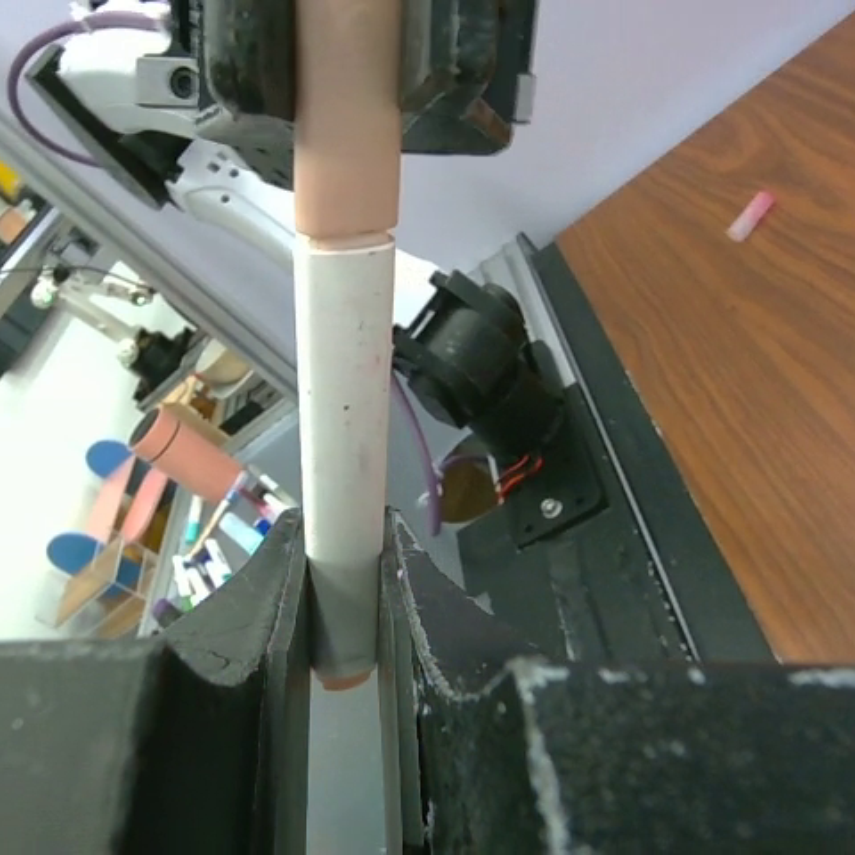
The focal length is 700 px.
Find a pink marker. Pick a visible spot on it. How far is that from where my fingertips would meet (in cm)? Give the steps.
Where the fingertips would meet: pixel (345, 522), depth ≈ 14.9 cm
Pink marker: pixel (740, 230), depth ≈ 51.5 cm
Forward = object depth - fingertip depth = 51.5 - 14.9 = 36.6 cm
Right of the fingertips ≈ 28.9 cm
Down from the fingertips ≈ -17.2 cm
Distance = √(forward² + right² + down²) = √(36.6² + 28.9² + (-17.2)²) = 49.7 cm
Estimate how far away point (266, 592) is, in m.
0.10
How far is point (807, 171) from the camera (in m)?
0.51
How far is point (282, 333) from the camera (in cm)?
81.5
